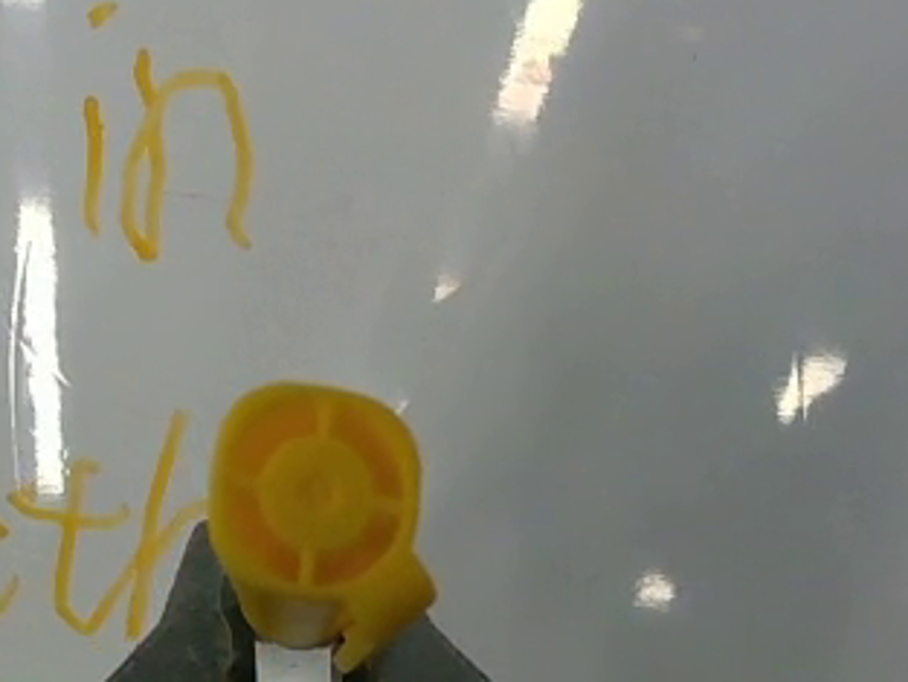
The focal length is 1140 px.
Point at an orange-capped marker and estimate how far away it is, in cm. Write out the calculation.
Location: (314, 474)
Edges: (214, 538), (416, 514)
Size in pixels = sqrt((416 - 214)^2 + (538 - 514)^2) = 203 px
True size: about 1.4 cm
Depth = focal length * true size / size in pixels = 1140 * 1.4 / 203 = 7.9 cm
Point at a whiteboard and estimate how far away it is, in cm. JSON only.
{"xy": [720, 111], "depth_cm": 17.6}
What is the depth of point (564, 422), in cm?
19.6
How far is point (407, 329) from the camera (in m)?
0.199
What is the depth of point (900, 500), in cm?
18.5
